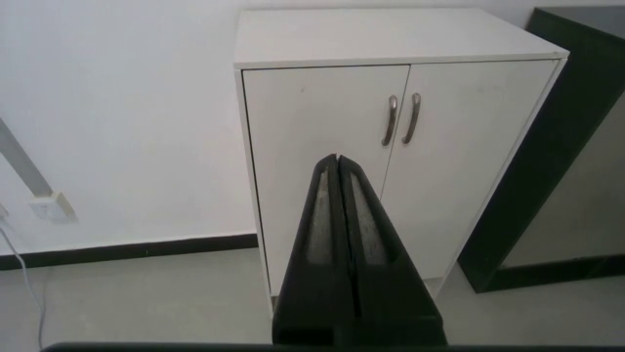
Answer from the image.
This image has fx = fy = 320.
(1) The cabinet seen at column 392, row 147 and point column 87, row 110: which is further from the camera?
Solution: point column 87, row 110
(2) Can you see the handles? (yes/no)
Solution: Yes.
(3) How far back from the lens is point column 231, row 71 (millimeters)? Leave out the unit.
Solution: 703
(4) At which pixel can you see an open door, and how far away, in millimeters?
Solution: Not visible.
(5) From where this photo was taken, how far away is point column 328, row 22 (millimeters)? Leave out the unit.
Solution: 586
